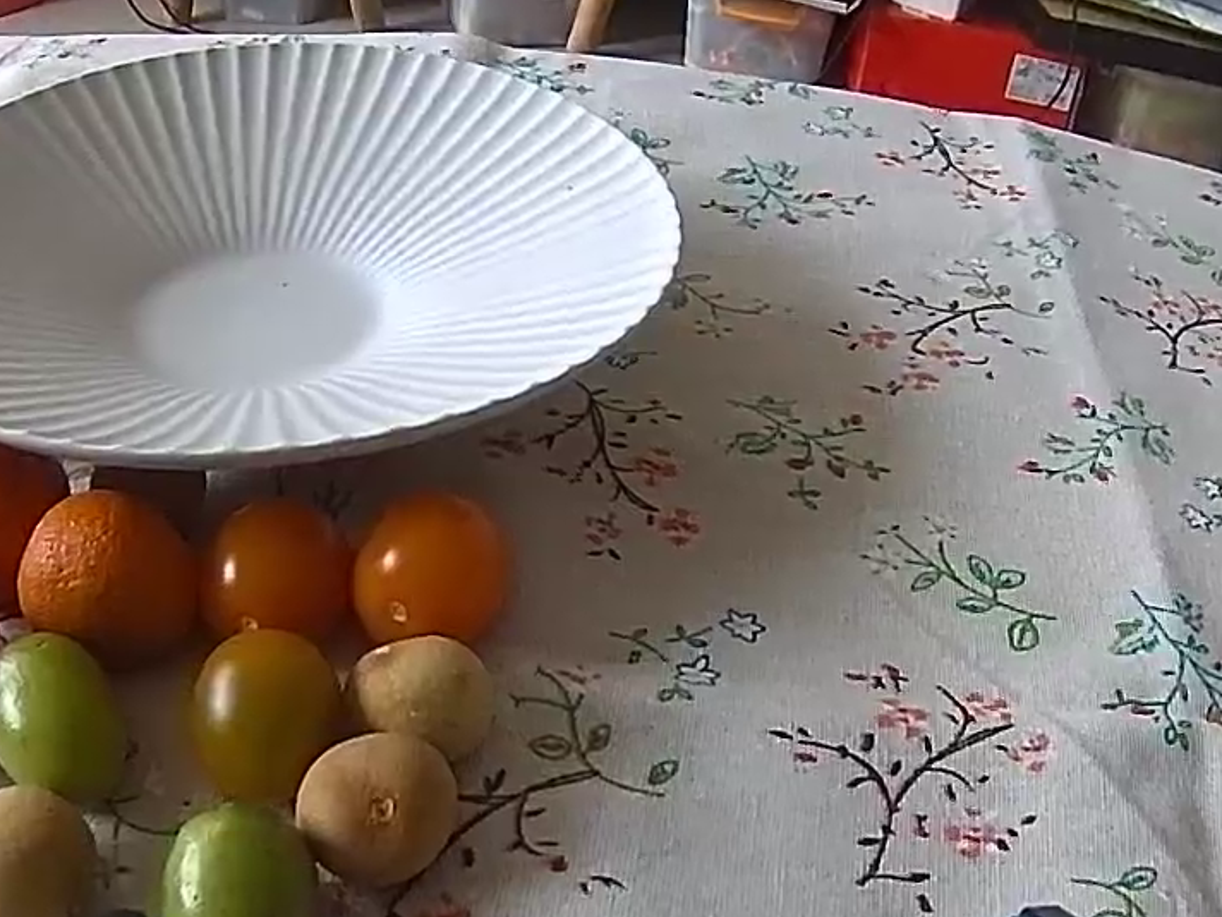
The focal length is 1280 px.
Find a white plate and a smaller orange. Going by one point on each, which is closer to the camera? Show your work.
White plate: pixel (263, 251), depth ~ 34.1 cm
Smaller orange: pixel (100, 569), depth ~ 23.1 cm
Compare the depths: 23.1 < 34.1
Closer: smaller orange
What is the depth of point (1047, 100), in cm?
113.8
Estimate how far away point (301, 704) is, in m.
0.223
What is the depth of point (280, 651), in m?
0.226
